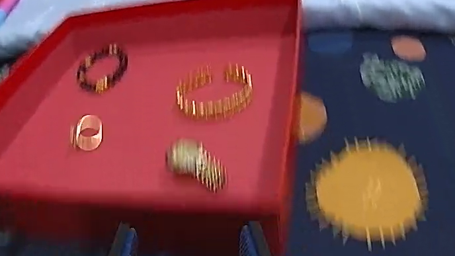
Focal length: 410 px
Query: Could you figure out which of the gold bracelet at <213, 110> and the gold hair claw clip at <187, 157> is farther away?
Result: gold bracelet
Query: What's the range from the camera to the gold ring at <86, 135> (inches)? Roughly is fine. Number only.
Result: 12
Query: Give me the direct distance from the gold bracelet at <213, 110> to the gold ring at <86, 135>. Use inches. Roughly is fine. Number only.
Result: 4
